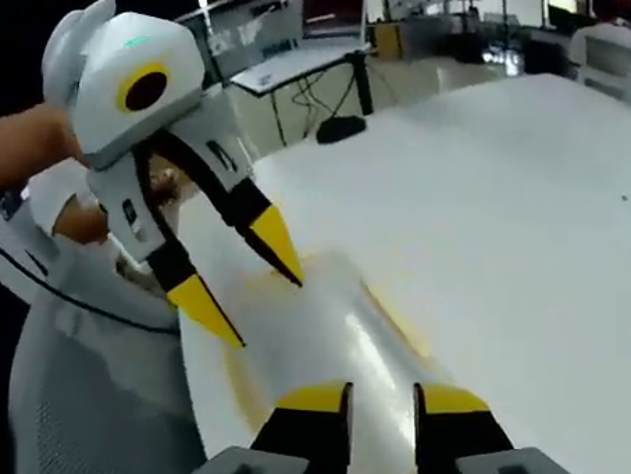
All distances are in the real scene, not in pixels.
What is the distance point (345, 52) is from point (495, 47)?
15.813 ft

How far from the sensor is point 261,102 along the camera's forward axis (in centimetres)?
218.6

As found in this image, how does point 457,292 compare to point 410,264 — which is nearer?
point 457,292

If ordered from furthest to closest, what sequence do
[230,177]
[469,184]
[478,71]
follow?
[478,71]
[469,184]
[230,177]

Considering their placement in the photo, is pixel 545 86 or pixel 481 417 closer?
pixel 481 417

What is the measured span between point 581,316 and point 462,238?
0.15 meters

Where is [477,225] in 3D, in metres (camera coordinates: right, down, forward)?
(0.175, -0.014, 0.287)

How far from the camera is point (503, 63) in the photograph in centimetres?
325.1

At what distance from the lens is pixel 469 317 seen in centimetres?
21.8

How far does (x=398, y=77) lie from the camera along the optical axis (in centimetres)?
344.5

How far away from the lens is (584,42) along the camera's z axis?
3.456 feet

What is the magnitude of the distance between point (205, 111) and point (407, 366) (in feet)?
0.76

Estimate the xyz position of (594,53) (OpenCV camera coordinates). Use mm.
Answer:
(1807, -1378, 1032)

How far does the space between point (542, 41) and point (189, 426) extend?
4.93m

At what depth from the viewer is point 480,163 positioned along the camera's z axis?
367 mm

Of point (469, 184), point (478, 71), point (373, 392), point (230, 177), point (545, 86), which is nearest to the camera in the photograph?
point (230, 177)

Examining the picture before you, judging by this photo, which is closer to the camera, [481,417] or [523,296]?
[481,417]

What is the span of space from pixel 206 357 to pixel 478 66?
4.77m

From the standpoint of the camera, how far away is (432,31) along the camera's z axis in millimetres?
3737

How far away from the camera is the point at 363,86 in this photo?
767 millimetres

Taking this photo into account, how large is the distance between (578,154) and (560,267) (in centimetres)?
27.4

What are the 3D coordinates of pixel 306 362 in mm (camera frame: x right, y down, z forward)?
(-11, 107, 239)

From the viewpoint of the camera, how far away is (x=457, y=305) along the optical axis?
0.23 metres
